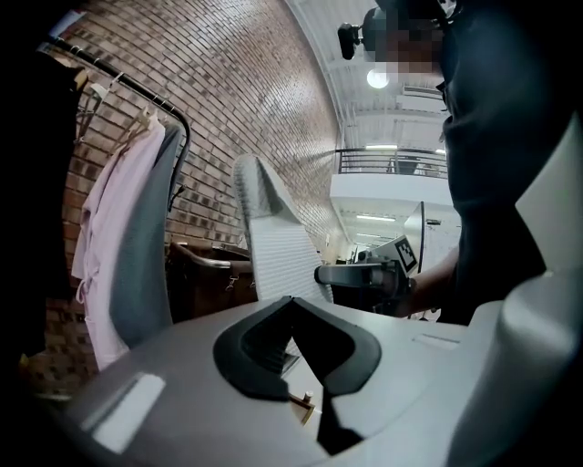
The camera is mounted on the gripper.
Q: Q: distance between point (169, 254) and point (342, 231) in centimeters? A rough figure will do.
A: 565
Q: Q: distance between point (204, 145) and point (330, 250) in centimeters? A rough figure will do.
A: 377
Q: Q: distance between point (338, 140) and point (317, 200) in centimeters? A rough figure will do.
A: 266
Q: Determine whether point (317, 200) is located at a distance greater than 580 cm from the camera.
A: no
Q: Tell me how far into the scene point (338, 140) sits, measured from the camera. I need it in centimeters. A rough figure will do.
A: 359
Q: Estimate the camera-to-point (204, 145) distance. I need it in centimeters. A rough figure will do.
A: 63
